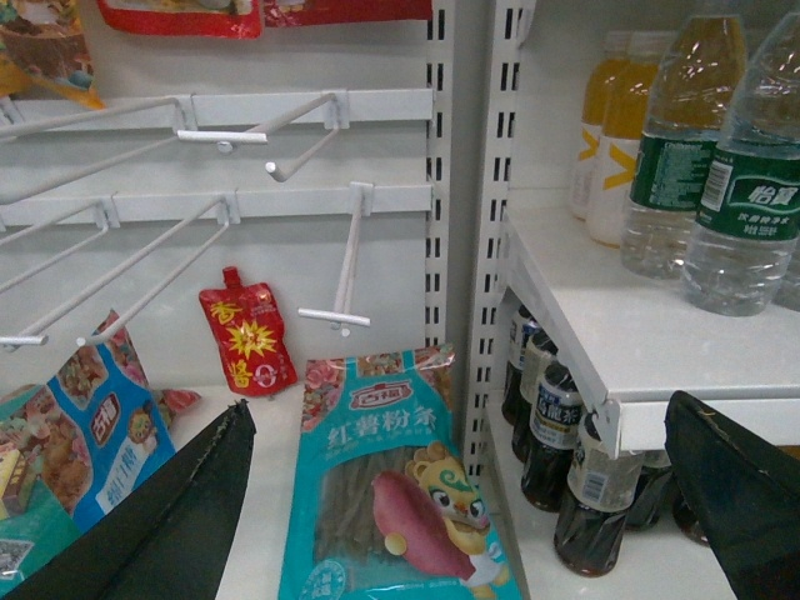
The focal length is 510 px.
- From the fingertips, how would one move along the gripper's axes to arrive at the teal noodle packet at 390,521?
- 2.6 centimetres left; 31.4 centimetres down; 21.4 centimetres forward
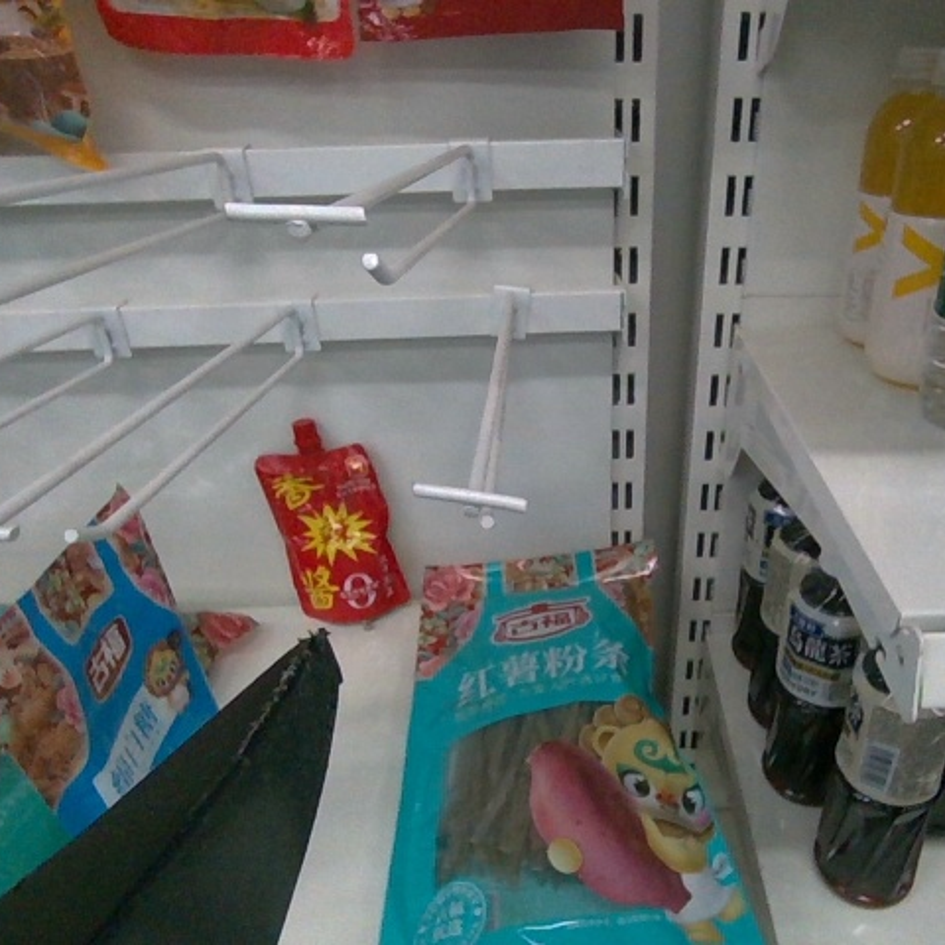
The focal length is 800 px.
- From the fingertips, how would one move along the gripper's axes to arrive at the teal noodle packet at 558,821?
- 2.4 centimetres left; 31.3 centimetres down; 21.4 centimetres forward
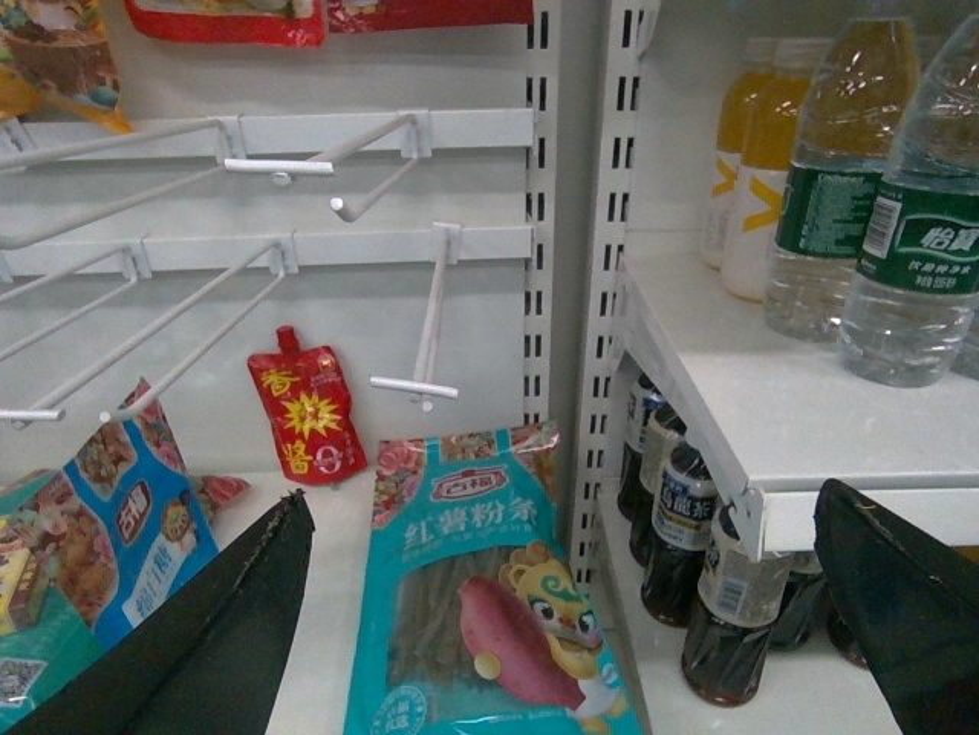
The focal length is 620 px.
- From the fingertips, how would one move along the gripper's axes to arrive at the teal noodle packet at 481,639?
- 2.4 centimetres left; 31.4 centimetres down; 21.4 centimetres forward
